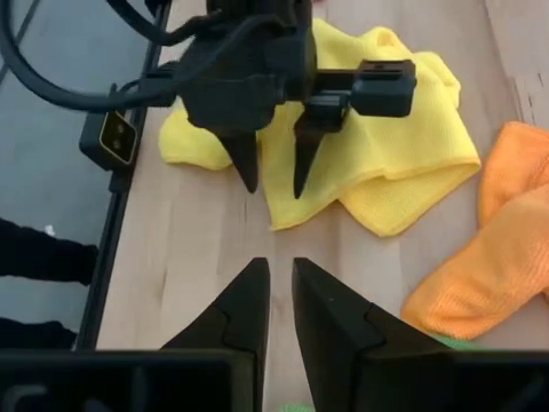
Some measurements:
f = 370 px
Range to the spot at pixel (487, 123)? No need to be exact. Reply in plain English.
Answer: The depth at the spot at pixel (487, 123) is 0.29 m.
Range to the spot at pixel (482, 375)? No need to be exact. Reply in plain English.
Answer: The depth at the spot at pixel (482, 375) is 0.04 m.
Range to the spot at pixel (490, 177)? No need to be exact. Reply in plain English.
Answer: The depth at the spot at pixel (490, 177) is 0.26 m.
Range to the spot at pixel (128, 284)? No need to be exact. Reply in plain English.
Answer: The depth at the spot at pixel (128, 284) is 0.31 m.
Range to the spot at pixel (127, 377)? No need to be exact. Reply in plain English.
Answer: The depth at the spot at pixel (127, 377) is 0.03 m.
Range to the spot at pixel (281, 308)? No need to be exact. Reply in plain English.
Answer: The depth at the spot at pixel (281, 308) is 0.27 m.
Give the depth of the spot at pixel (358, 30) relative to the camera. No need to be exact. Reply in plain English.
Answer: In camera coordinates, the spot at pixel (358, 30) has a depth of 0.37 m.
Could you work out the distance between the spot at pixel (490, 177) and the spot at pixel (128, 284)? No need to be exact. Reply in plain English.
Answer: Straight-line distance, the spot at pixel (490, 177) to the spot at pixel (128, 284): 0.29 m.
